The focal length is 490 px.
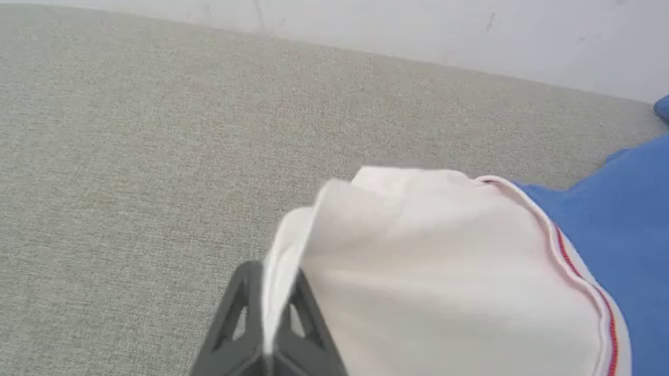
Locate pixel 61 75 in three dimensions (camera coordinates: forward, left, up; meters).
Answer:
(0.327, 0.189, 0.078)

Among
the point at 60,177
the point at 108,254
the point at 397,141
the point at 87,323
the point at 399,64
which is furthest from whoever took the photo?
the point at 399,64

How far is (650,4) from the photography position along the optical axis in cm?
56.4

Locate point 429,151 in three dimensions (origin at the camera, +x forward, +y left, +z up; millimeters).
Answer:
(315, -59, 22)

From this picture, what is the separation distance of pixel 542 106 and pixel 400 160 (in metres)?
0.168

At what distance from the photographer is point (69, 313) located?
7.67 inches

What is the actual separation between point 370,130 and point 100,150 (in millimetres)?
165

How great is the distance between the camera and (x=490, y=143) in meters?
0.338

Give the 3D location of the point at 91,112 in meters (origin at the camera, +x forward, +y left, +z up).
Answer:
(0.296, 0.151, 0.047)

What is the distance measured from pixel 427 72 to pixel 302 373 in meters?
0.380

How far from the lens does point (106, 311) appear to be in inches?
7.82

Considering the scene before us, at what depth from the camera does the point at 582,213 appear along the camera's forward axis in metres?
0.268

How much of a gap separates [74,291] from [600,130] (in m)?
0.371

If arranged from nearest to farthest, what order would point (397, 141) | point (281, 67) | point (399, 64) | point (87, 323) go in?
point (87, 323), point (397, 141), point (281, 67), point (399, 64)

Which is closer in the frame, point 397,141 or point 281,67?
point 397,141

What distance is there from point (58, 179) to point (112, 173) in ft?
0.093

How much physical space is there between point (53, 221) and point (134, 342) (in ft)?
0.266

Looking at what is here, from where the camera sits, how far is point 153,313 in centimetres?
20.1

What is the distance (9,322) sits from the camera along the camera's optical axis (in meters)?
0.188

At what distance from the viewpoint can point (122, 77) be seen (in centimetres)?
33.4

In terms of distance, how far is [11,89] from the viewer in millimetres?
309

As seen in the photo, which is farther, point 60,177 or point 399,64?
point 399,64

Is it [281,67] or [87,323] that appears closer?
[87,323]
